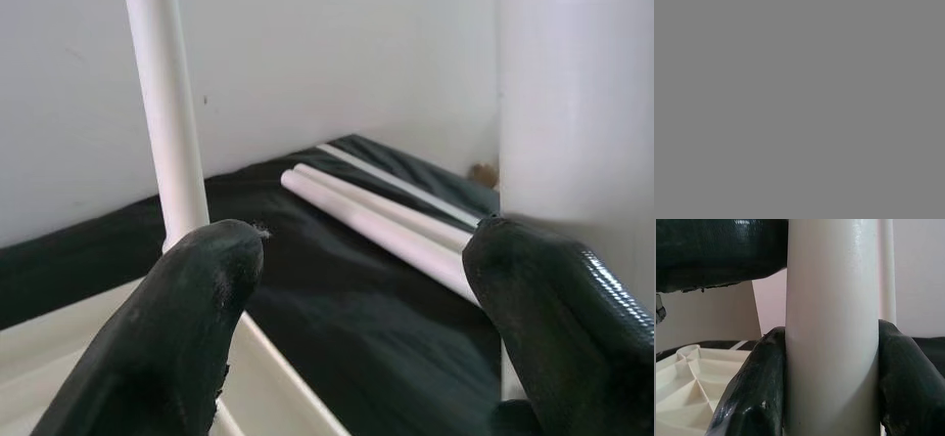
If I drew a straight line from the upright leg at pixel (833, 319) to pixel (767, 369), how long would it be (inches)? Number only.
0.9
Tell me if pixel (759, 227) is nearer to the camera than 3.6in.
yes
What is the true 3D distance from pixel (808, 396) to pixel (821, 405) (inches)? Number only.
0.2
